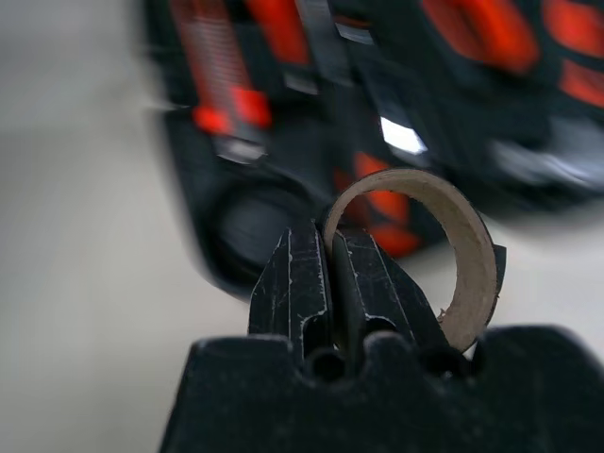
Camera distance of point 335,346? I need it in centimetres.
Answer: 7.2 cm
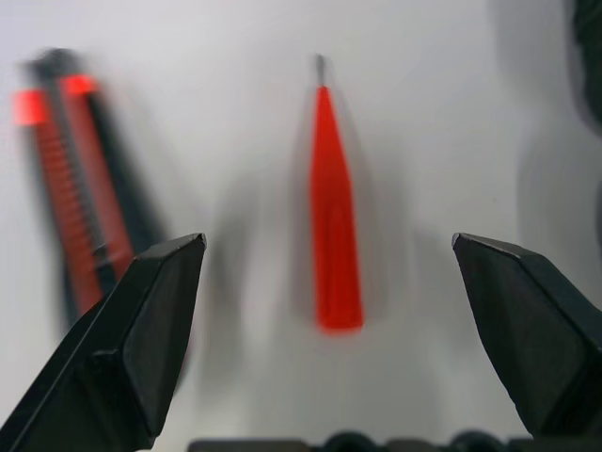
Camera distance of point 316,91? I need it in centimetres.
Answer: 15.5 cm
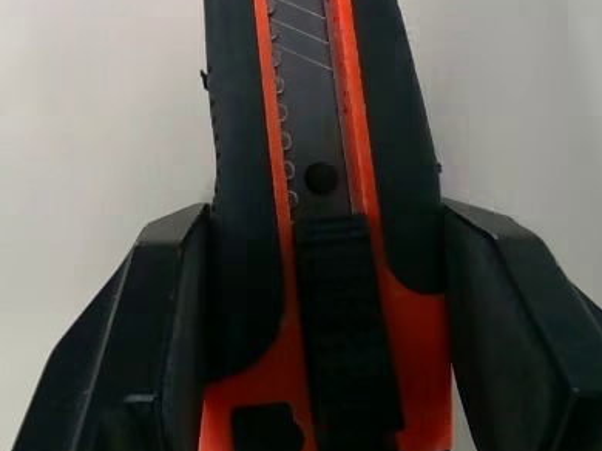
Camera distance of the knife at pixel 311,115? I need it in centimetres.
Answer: 9.4 cm
